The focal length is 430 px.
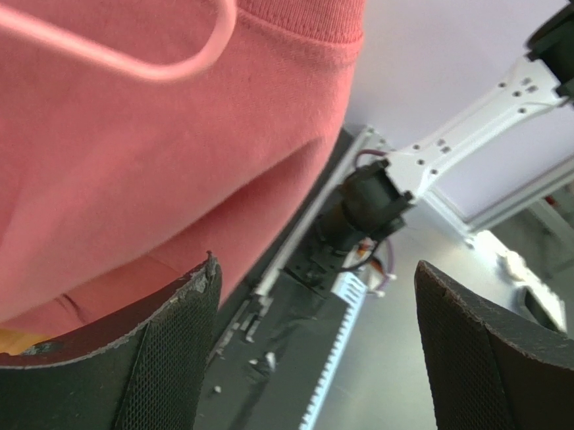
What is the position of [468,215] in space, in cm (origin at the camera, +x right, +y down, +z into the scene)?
(36.5, 0.1, 83.2)

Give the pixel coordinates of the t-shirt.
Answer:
(91, 154)

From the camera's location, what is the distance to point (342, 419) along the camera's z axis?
0.468m

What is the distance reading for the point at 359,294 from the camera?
0.577 metres

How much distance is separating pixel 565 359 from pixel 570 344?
0.016 metres

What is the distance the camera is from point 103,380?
0.240 ft

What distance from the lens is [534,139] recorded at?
2.260 feet

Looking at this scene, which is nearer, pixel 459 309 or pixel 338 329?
pixel 459 309

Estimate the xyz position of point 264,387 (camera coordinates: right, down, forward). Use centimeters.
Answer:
(-2.3, 17.8, 44.0)

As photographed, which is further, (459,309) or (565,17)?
(565,17)

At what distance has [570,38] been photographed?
0.382 metres

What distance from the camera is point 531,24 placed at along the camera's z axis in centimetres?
59.8

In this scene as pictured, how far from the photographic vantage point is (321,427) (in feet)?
1.474

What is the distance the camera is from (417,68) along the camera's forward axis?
70.8cm

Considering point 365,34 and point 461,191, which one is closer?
point 365,34

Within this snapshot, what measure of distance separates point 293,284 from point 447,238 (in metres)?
0.382

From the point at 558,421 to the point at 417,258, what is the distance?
25.85 inches

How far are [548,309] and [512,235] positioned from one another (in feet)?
6.862
